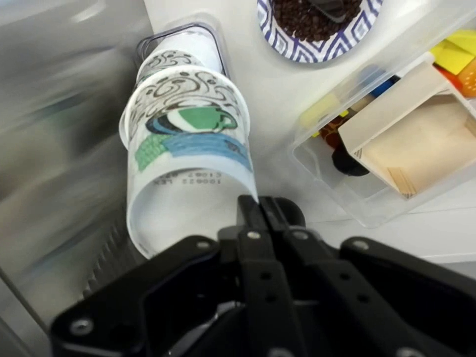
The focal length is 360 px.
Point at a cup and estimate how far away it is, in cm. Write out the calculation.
Location: (186, 115)
Opposite edges: (128, 165), (249, 153)
Size in the image = √((249 − 128)² + (165 − 153)²) = 122 px
Physical size ≈ 6.3 cm
Distance = focal length × physical size / size in the image = 360 × 6.3 / 122 = 18.6 cm
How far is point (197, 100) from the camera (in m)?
0.207
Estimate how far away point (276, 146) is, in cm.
61.6
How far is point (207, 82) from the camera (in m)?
0.228
